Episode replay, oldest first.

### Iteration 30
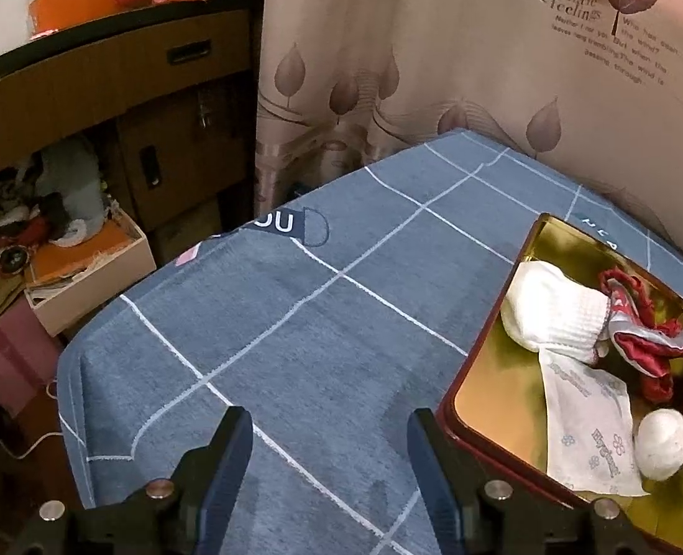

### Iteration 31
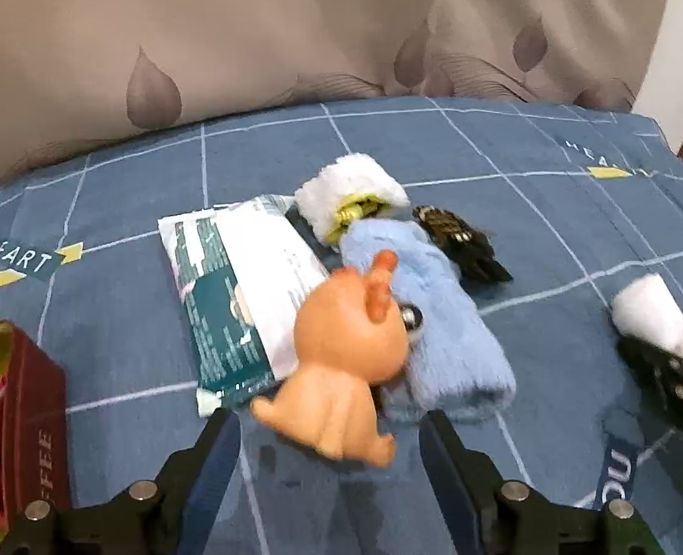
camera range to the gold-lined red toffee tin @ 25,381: 13.1 cm
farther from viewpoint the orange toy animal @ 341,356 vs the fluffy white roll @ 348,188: The fluffy white roll
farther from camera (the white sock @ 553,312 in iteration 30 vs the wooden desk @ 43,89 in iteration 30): The wooden desk
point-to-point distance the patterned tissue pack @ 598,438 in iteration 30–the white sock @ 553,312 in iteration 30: 9.0 cm
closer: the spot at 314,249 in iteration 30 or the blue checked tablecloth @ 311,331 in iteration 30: The blue checked tablecloth @ 311,331 in iteration 30
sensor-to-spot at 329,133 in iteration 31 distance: 34.1 cm
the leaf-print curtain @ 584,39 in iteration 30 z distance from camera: 35.3 cm
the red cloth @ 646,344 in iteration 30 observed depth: 18.6 cm
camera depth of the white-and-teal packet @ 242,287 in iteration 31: 18.4 cm
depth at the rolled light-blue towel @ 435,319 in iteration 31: 16.6 cm
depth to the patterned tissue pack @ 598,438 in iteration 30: 16.6 cm
